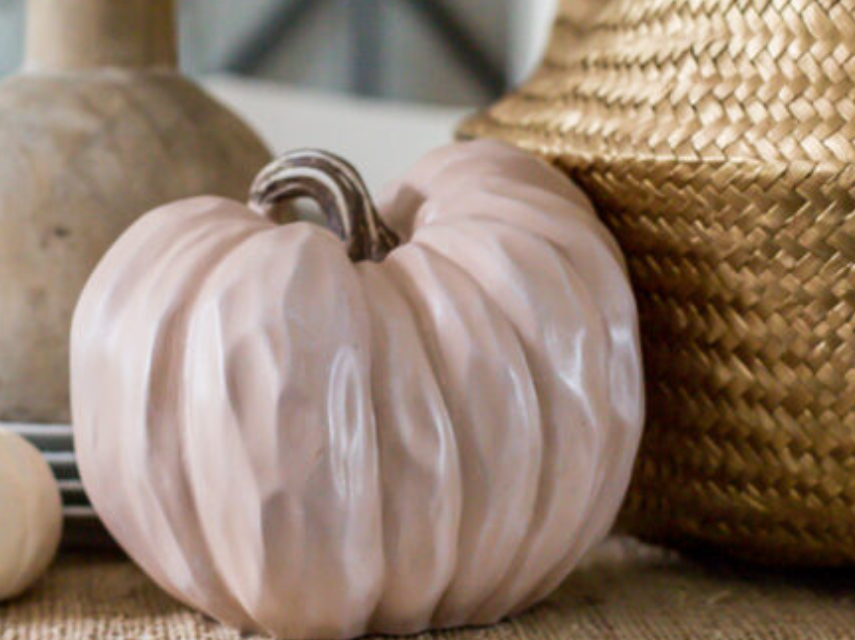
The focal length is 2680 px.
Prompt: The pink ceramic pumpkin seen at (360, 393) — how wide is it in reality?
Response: 16.1 cm

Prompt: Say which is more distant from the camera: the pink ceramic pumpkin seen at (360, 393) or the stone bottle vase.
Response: The stone bottle vase

